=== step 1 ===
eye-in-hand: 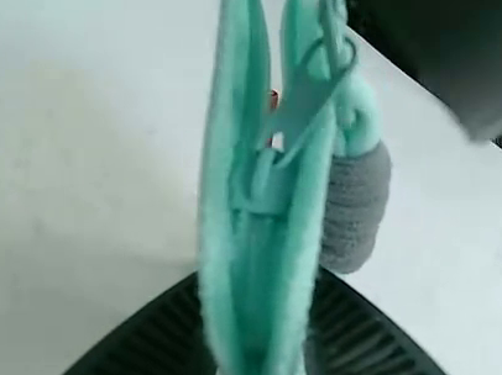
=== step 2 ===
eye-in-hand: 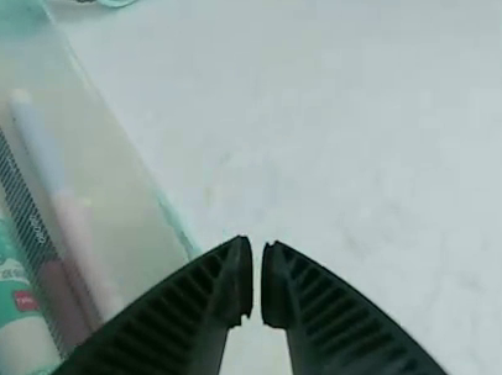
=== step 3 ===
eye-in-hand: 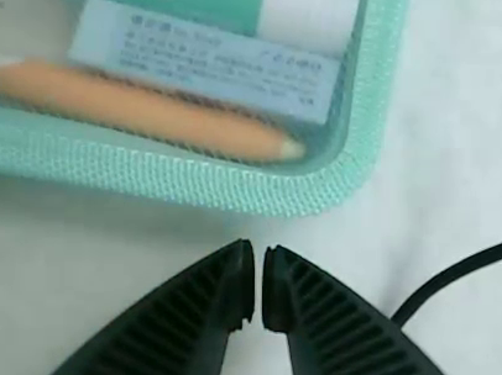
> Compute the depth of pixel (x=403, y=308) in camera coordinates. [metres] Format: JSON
{"value_m": 0.174}
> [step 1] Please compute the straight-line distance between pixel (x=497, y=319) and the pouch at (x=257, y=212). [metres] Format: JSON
{"value_m": 0.316}
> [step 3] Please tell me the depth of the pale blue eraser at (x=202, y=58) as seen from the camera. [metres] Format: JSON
{"value_m": 0.163}
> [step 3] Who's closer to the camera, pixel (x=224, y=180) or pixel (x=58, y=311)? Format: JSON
{"value": "pixel (x=224, y=180)"}
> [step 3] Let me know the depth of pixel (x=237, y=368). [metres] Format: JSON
{"value_m": 0.175}
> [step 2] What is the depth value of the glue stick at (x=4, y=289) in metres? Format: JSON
{"value_m": 0.247}
